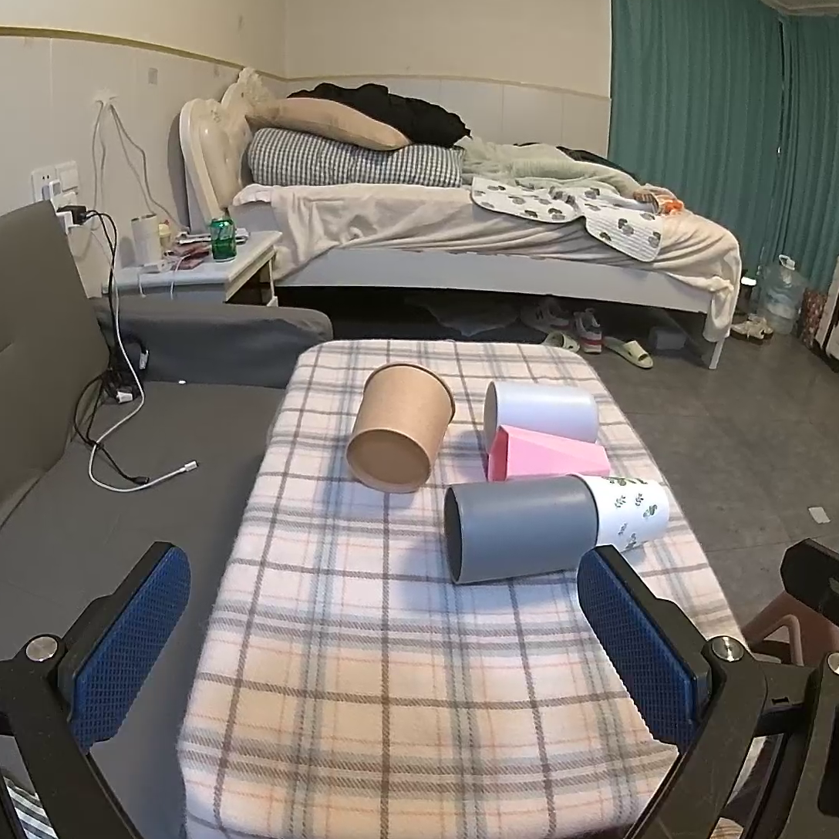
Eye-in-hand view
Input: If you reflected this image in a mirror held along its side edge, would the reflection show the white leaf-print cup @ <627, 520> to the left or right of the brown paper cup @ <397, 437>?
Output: left
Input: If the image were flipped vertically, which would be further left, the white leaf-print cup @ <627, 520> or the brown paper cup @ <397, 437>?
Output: the brown paper cup
